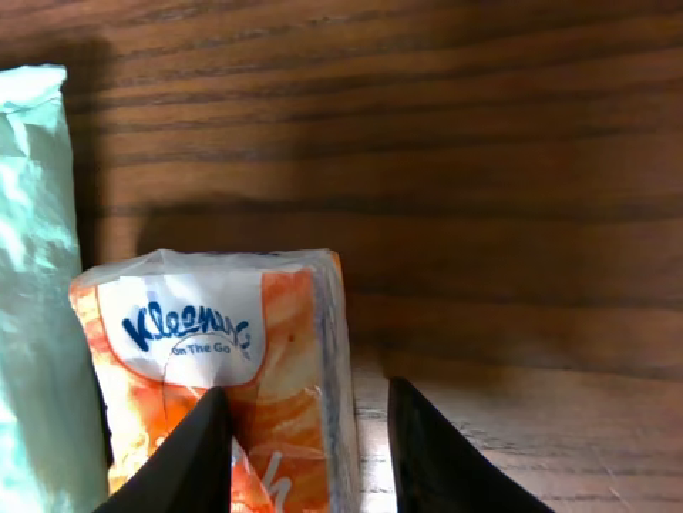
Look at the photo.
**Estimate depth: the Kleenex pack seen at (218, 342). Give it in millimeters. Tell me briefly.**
84 millimeters, roughly.

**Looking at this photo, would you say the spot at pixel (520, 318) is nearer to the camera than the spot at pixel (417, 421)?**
no

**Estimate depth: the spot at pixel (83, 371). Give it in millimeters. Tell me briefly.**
Approximately 106 millimeters.

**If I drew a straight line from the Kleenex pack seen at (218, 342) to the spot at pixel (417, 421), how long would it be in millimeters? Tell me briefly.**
Best guess: 37 millimeters.

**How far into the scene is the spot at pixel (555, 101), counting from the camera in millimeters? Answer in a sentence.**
Its depth is about 97 millimeters.

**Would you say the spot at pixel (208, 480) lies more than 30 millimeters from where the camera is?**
yes

